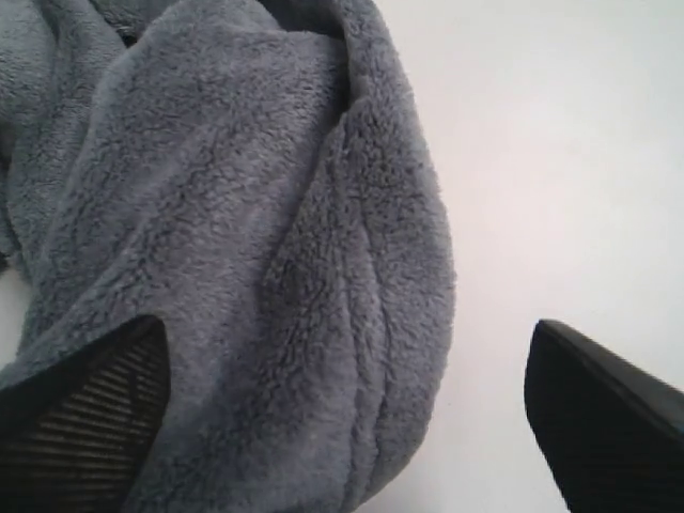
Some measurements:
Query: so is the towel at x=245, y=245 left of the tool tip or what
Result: yes
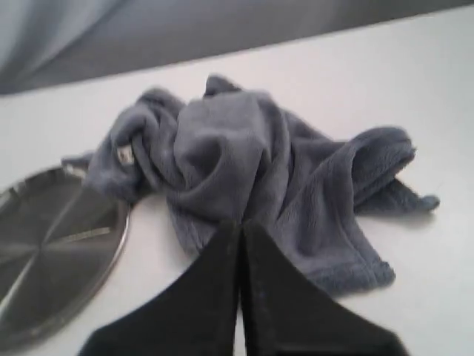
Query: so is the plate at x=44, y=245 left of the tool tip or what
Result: yes
